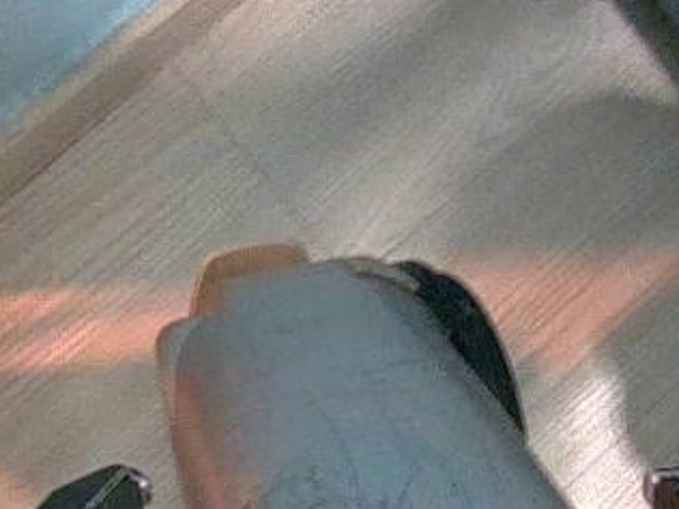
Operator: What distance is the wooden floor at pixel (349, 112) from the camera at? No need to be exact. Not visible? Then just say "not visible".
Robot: Roughly 59 centimeters.
